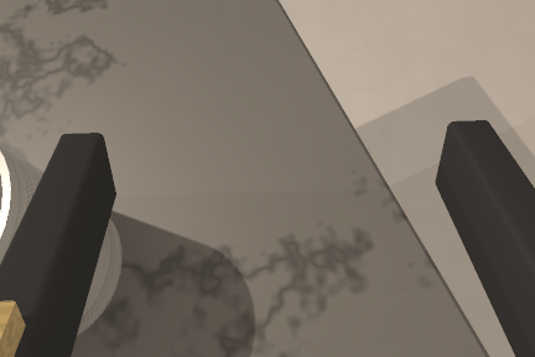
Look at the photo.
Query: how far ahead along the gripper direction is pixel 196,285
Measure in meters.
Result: 0.074
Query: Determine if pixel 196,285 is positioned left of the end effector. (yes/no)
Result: Yes.
